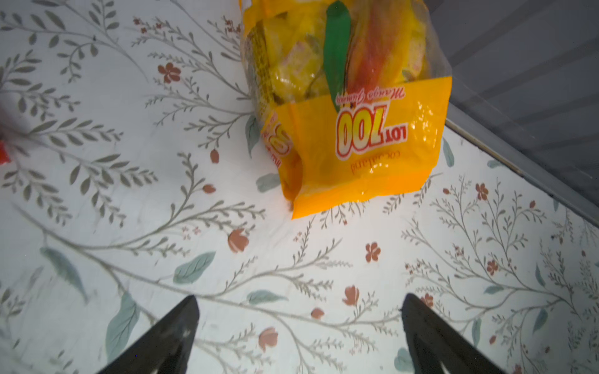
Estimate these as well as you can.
### How much lateral travel brings the tool tip in line with the yellow packet near column 348, row 70 (m)?
0.033 m right

### Along the gripper's forward direction, how far do the fingertips have left to the yellow packet near column 348, row 70 (m)?
Approx. 0.091 m

